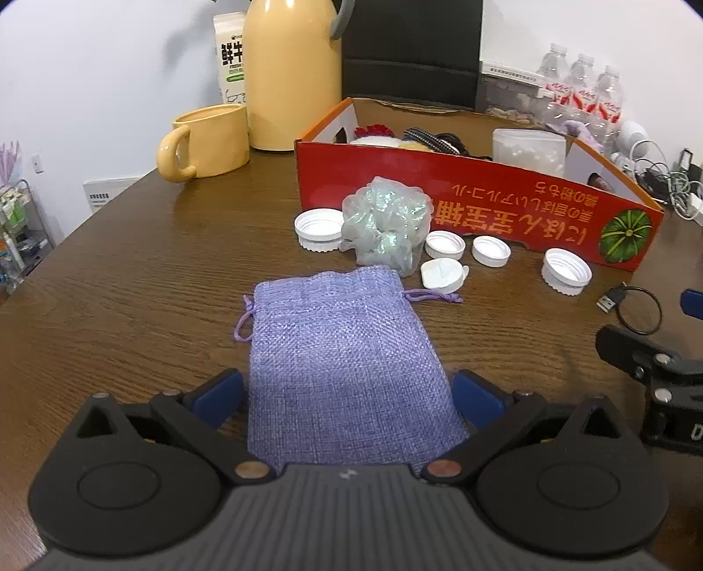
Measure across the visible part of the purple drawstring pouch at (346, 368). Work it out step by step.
Actual size ≈ 9.7 cm
Edge pixels: (248, 370), (442, 367)
Size in the image = √((442 - 248)² + (370 - 367)²) = 194 px
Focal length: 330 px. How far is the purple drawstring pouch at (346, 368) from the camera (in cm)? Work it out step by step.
Depth = focal length · actual size / size in the image = 330 · 9.7 / 194 = 16.5 cm
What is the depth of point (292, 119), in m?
0.380
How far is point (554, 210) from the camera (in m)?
0.212
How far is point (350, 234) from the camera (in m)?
0.194
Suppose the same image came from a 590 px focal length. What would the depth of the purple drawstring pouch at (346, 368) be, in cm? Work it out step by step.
Depth = focal length · actual size / size in the image = 590 · 9.7 / 194 = 29.5 cm
